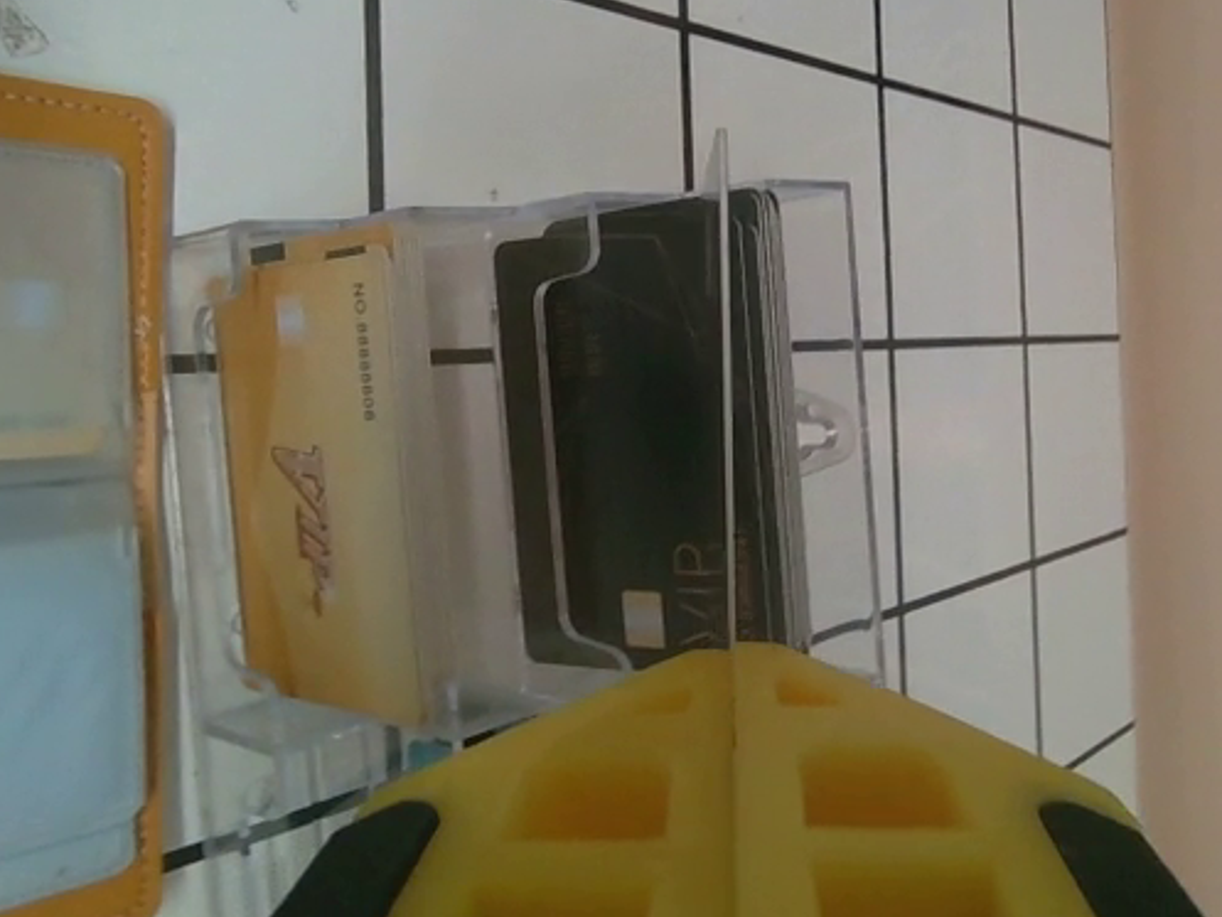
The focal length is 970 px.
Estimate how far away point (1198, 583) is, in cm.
49.5
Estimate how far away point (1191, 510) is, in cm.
49.8
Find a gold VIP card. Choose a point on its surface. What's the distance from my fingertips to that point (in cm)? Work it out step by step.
Where the fingertips would meet: pixel (733, 703), depth: about 9.3 cm
Gold VIP card: pixel (311, 401), depth: about 18.3 cm
Ahead = object depth - fingertip depth = 18.3 - 9.3 = 9.0 cm
Right of the fingertips: about -7.8 cm
Down from the fingertips: about -2.4 cm
Total distance = sqrt(ahead^2 + right^2 + down^2) = sqrt(9.0^2 + (-7.8)^2 + (-2.4)^2) = 12.1 cm
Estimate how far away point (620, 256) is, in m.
0.177
